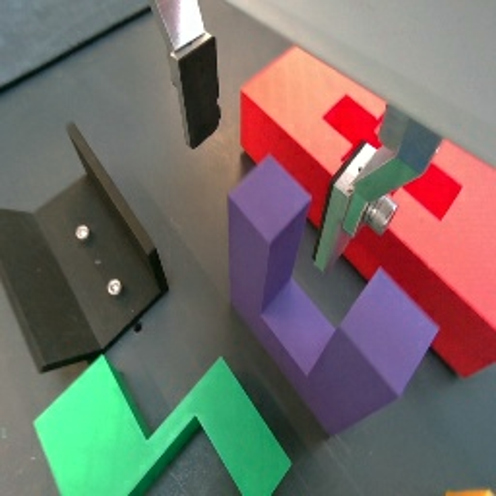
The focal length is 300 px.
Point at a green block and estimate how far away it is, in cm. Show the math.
Location: (93, 438)
Edges: (35, 426), (266, 426)
Span in the image = 266 - 35 = 231 px
True span ~ 13.1 cm
Depth = focal length * true span / span in the image = 300 * 13.1 / 231 = 17.0 cm
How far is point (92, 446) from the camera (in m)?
0.167
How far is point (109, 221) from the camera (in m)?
0.254
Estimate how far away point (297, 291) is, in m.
0.200
